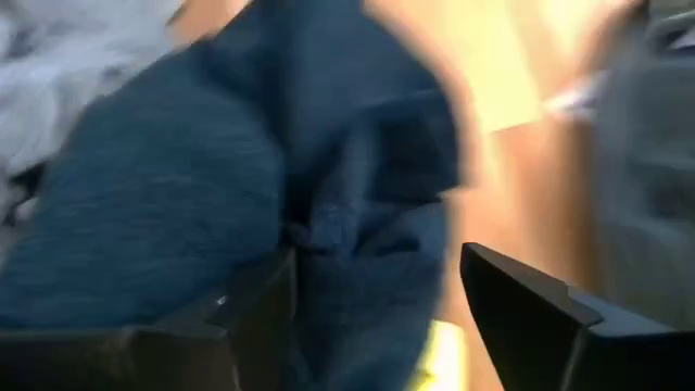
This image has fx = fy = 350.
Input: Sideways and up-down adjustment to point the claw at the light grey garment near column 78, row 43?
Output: 15.7 cm to the left; 6.7 cm up
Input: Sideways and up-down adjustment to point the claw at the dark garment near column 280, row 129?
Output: 3.1 cm to the left; 3.9 cm up
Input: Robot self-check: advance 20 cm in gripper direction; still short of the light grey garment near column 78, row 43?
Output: no
